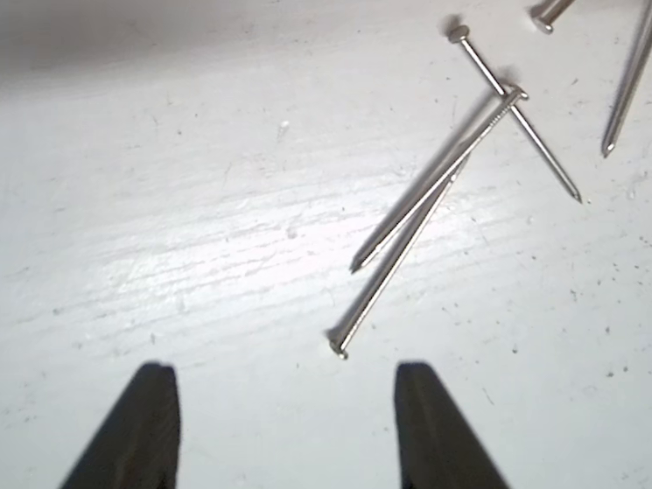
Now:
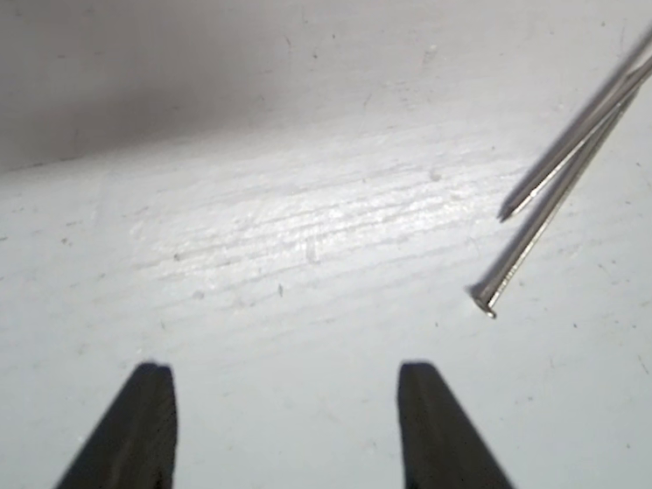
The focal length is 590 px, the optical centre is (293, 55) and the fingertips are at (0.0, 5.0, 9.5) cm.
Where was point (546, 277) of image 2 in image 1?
[395, 320]
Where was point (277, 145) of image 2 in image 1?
[147, 210]
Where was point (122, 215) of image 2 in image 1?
[5, 275]
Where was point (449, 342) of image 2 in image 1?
[310, 381]
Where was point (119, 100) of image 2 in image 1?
[0, 171]
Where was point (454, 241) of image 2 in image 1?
[311, 291]
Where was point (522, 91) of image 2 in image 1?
[366, 159]
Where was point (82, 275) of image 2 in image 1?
out of view
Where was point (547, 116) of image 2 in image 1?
[390, 180]
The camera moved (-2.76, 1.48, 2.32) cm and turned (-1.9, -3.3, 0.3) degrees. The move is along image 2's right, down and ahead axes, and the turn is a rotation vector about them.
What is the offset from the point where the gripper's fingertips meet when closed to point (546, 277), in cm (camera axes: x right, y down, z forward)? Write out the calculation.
Same point in image 1: (395, 320)
Lens distortion: small
With the camera's turn undone = (395, 320) rotated by (1.9, 3.3, -0.3) degrees = (430, 299)
Parallax in x = 430 − 546 = -116 px
Pixels from centre = 430 − 293 = 137 px
Depth = (focal length × move right − pixels from centre × move ahead) / parallax = (590 × (-2.76) − 137 × 2.32) / (-116) = (-1628.4 − 317.84) / (-116) = -1946.24 / (-116) = 16.8 cm
Right of the camera ≈ 7.2 cm
Down from the camera ≈ 5.9 cm
Offset = (right, down, depth) − fingertips = (7.2, 5.9, 16.8) − (0.0, 5.0, 9.5) = (7.2, 0.9, 7.3) cm
Between the fingers? no
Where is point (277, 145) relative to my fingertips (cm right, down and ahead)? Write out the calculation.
Same point in image 1: (147, 210)
Lens distortion: small
With the camera's turn undone = (147, 210) rotated by (1.9, 3.3, -0.3) degrees = (184, 188)
Parallax in x = 184 − 277 = -93 px
Pixels from centre = 184 − 293 = -109 px
Depth = (focal length × move right − pixels from centre × move ahead) / parallax = (590 × (-2.76) − (-109) × 2.32) / (-93) = (-1628.4 − (-252.88)) / (-93) = -1375.52 / (-93) = 14.8 cm
Right of the camera ≈ -0.4 cm
Down from the camera ≈ 2.1 cm
Offset = (right, down, depth) − fingertips = (-0.4, 2.1, 14.8) − (0.0, 5.0, 9.5) = (-0.4, -2.9, 5.3) cm
Between the fingers? no
